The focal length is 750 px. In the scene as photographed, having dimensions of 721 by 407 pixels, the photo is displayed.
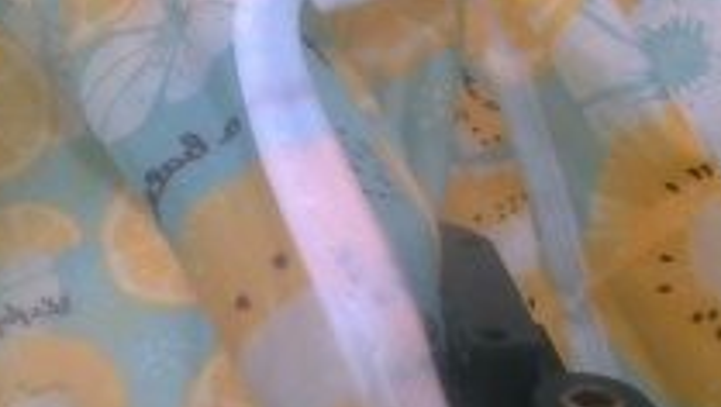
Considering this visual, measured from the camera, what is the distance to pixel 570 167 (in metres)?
0.16

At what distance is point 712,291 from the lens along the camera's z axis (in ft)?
0.46

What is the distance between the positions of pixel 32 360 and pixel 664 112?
16.3 cm

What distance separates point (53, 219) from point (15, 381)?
45 mm

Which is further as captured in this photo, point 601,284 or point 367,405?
point 601,284

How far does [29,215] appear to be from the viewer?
0.682 feet

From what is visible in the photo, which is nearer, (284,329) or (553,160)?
(284,329)

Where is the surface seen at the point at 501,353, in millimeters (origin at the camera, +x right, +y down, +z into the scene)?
(15, 16, 78)

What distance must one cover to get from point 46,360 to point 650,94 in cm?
15.8

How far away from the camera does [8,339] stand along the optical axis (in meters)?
0.20

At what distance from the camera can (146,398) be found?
18.4cm

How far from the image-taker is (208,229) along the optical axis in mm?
83

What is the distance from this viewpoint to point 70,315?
198 millimetres

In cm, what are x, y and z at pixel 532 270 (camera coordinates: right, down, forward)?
(3.7, 1.5, 16.1)

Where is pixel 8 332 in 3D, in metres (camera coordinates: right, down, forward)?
(-0.094, 0.035, 0.197)

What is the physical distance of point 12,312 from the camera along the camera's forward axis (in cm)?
19.9

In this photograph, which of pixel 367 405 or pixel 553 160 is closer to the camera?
pixel 367 405

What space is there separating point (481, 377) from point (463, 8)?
0.11 meters

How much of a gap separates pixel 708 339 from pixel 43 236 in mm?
168

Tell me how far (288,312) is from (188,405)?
0.390 feet

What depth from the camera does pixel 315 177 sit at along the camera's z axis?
3.12 inches
